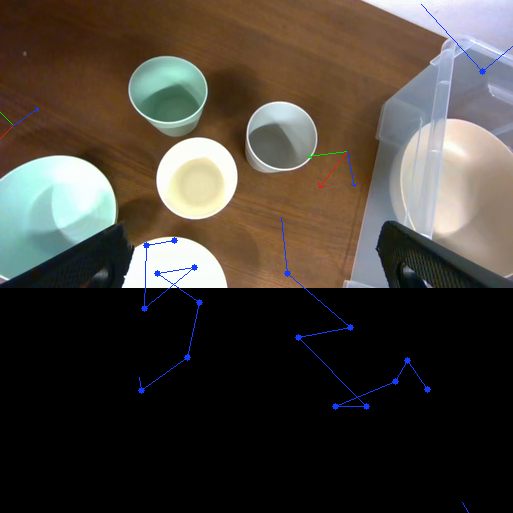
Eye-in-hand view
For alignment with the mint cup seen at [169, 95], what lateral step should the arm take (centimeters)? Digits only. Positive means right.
-11.3

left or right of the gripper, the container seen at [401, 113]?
right

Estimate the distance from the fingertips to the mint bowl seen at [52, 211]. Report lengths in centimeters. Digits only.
30.6

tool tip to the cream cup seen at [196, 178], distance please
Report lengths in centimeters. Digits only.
24.3

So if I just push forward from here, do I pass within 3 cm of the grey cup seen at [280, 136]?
No.

